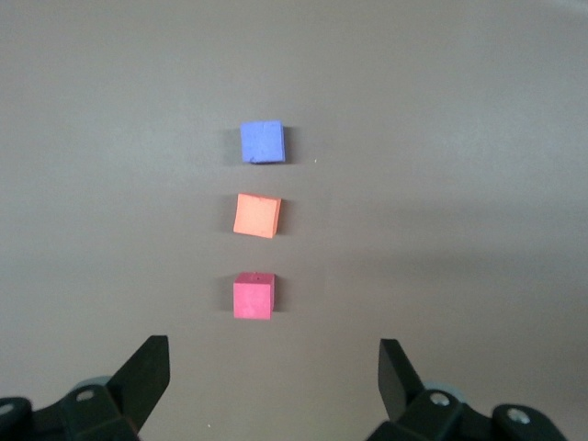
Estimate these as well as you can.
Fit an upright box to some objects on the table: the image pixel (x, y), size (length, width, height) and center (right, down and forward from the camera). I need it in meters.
pink cube: [253, 292]; [0.066, 0.063, 0.056]; [-0.062, 0.122, 0.598] m

